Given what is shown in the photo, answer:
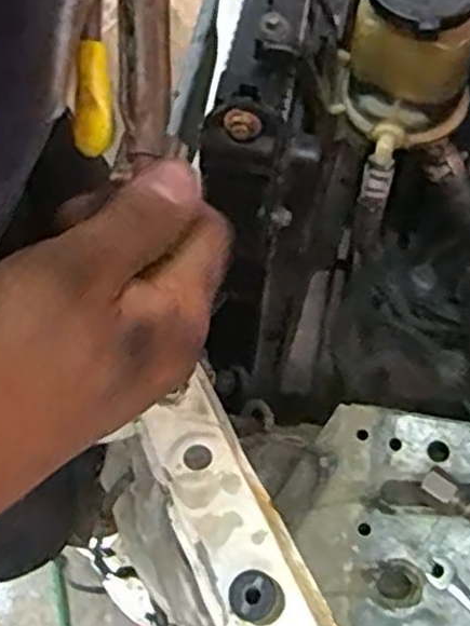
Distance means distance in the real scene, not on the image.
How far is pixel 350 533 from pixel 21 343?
37.4 centimetres

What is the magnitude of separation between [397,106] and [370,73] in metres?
0.027

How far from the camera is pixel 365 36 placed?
47.9 cm

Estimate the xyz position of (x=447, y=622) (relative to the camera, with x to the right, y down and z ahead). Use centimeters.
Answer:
(14.7, 21.4, 52.5)

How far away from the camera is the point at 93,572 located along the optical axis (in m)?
1.163

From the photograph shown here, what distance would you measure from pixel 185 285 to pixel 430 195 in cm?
48.6

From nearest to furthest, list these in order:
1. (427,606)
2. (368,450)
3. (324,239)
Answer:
(427,606) < (368,450) < (324,239)

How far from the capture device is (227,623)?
34.9cm

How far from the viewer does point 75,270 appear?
0.253 meters

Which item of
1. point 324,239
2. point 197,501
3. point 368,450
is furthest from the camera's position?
point 324,239

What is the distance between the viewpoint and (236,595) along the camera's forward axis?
33.8 cm

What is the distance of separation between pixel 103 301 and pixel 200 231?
0.059 m

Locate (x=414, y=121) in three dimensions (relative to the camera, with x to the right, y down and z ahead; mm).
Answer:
(117, -124, 510)

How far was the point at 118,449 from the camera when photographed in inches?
30.40

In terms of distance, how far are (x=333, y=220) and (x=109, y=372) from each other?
511mm

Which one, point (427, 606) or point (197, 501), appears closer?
point (197, 501)

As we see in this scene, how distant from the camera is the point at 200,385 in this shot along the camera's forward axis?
42.4cm

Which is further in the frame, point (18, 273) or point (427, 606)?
point (427, 606)

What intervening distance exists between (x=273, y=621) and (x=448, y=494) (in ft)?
0.792

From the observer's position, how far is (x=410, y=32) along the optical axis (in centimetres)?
45.7

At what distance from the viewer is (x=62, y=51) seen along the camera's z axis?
0.266m

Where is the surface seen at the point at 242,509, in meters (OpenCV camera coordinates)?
(0.004, 0.096, 0.378)

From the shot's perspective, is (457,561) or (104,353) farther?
(457,561)
